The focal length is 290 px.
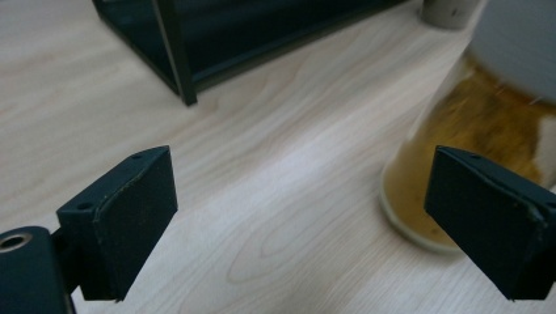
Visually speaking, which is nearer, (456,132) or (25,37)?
(456,132)

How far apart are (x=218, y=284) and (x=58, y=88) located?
0.211 meters

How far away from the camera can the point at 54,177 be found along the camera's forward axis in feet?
0.554

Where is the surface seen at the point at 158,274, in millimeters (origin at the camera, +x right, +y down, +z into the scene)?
(-57, 55, 134)

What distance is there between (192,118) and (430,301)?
0.594ft

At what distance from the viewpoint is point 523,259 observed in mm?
64

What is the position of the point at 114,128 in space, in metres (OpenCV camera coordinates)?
(-0.114, -0.020, 0.197)

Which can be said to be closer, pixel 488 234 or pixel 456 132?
pixel 488 234

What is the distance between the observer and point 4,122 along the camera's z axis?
0.651ft

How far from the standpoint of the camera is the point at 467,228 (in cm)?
7.9

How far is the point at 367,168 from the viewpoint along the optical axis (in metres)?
0.182

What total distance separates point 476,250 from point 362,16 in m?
0.331

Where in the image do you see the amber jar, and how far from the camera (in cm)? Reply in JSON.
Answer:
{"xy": [487, 119], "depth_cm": 10.7}

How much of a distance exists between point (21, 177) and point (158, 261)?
0.106 metres

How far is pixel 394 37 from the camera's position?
12.11 inches

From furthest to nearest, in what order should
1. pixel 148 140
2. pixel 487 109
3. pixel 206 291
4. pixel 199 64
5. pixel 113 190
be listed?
pixel 199 64, pixel 148 140, pixel 206 291, pixel 487 109, pixel 113 190

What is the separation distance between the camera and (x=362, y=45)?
29.3 centimetres

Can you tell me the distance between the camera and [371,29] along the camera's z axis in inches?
12.52
